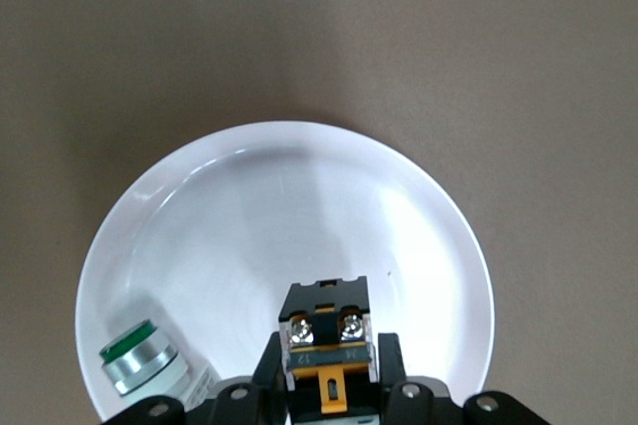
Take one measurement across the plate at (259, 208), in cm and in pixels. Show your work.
Real size ≈ 17.4 cm
Edge pixels: (81, 275), (483, 257)
Apparent size = √((483 − 81)² + (275 − 257)²) = 402 px
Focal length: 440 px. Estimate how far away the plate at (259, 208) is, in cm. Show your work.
Depth = focal length × real size / apparent size = 440 × 17.4 / 402 = 19.0 cm
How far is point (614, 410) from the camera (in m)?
0.230
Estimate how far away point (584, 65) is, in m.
0.207
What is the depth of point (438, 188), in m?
0.193
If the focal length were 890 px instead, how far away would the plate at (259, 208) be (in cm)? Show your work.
Depth = focal length × real size / apparent size = 890 × 17.4 / 402 = 38.5 cm
